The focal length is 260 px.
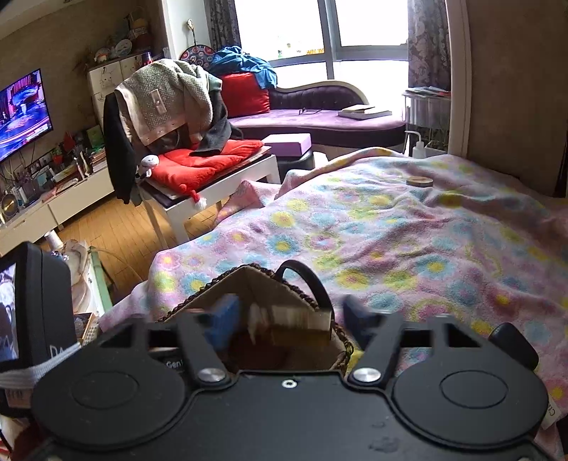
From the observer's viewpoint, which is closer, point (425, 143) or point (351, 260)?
point (351, 260)

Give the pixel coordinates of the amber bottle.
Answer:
(291, 326)

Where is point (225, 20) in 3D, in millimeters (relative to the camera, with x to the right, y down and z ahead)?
(-581, -1917, 1723)

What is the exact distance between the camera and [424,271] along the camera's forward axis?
0.388m

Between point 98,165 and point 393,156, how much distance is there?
2.252 metres

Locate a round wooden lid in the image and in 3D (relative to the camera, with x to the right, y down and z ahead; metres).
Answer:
[420,181], at (0.334, -0.141, 0.619)

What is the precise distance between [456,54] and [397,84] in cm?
110.6

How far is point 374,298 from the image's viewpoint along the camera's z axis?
0.372 meters

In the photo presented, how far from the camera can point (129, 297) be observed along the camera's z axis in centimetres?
46.7

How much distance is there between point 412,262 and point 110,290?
1222 mm

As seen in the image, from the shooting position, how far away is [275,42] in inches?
71.30

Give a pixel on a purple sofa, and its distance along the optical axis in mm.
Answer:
[320,117], 1414 mm

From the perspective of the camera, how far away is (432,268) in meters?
0.386

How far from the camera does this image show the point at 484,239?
0.408 m

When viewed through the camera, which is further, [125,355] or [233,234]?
[233,234]

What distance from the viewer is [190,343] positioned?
0.225 feet

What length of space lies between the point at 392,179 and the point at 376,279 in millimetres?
379

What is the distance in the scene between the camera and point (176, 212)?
2.326 feet

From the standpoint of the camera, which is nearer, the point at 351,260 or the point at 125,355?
the point at 125,355

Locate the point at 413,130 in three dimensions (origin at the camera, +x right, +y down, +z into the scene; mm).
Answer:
(573, -490, 1075)
